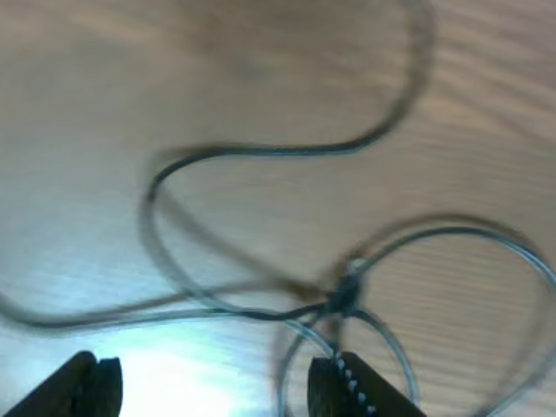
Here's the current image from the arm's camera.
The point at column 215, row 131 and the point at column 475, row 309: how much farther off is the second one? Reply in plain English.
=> With the point at column 215, row 131 set to zero depth, the point at column 475, row 309 sits at 4.9 cm.
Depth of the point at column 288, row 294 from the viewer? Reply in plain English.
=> The camera sees the point at column 288, row 294 at a depth of 29.4 cm.
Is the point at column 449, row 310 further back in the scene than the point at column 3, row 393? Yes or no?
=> Yes
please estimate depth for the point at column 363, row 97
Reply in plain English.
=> The estimated depth of the point at column 363, row 97 from the camera is 29.4 cm.
